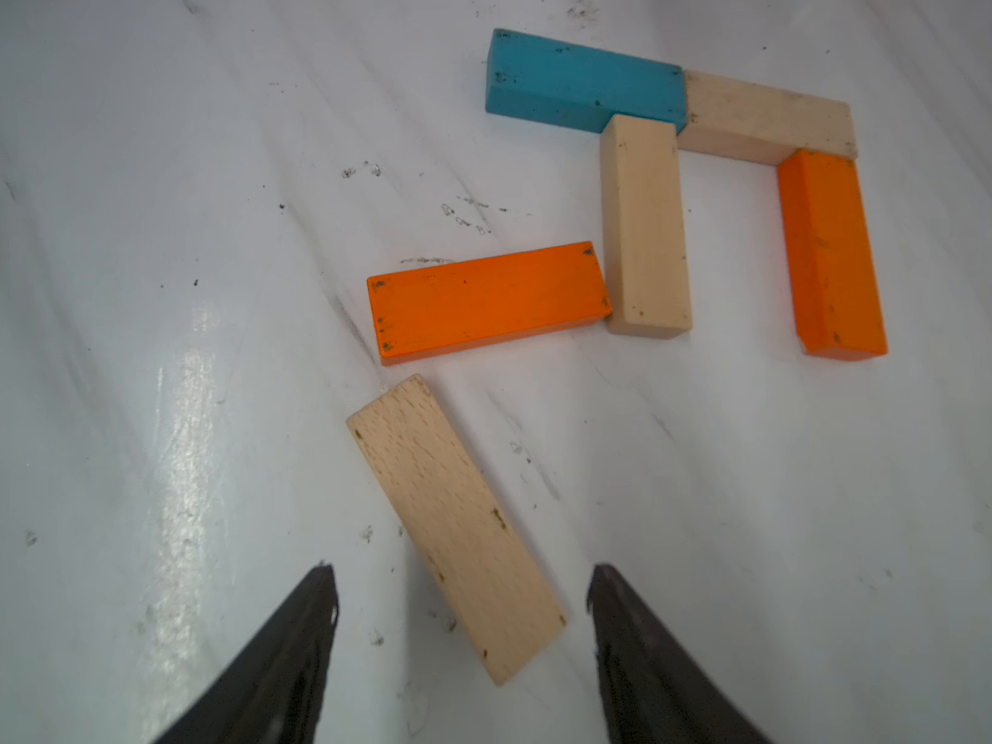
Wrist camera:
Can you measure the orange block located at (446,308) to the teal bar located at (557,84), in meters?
A straight line from the orange block located at (446,308) to the teal bar located at (557,84) would be 0.108 m long.
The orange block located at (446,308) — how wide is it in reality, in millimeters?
Side to side, the width of the orange block located at (446,308) is about 30 mm.
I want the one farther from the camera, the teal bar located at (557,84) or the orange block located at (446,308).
Given the teal bar located at (557,84) and the orange block located at (446,308), the farther one from the lens is the teal bar.
